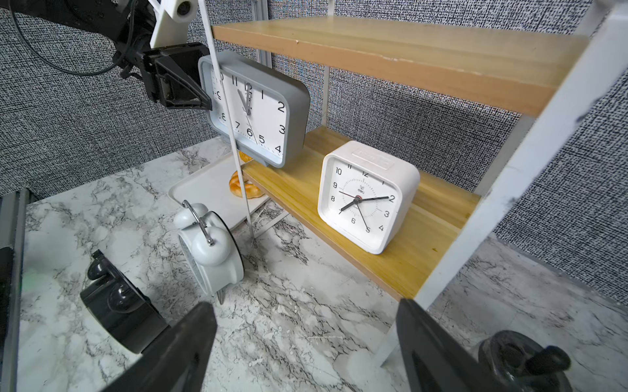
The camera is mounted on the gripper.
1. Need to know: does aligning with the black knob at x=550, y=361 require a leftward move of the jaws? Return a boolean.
false
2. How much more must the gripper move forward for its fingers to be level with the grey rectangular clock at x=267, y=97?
8.3 inches
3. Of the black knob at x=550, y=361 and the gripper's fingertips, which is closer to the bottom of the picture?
the black knob at x=550, y=361
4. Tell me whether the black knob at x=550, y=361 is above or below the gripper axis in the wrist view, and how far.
down 4.6 inches
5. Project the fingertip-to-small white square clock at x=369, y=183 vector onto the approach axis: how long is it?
5.1 inches
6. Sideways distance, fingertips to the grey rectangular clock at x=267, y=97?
left 1.9 inches
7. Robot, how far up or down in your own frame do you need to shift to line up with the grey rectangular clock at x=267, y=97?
up 2.5 inches
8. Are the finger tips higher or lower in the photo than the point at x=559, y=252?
lower
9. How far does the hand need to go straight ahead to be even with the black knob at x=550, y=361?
1.8 inches
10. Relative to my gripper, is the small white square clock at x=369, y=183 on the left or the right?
right
